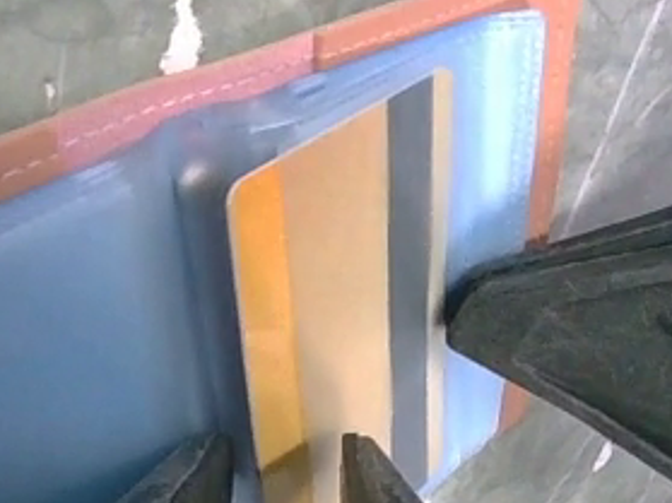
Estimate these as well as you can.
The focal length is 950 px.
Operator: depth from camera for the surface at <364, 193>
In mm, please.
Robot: 148 mm.
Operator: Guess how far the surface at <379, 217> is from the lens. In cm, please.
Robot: About 15.2 cm from the camera.
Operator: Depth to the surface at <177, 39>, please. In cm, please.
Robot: Looks like 12.7 cm.
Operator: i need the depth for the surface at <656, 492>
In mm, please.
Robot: 320 mm from the camera.
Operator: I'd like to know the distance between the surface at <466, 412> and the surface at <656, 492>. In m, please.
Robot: About 0.158 m apart.
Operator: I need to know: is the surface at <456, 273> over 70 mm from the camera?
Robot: yes
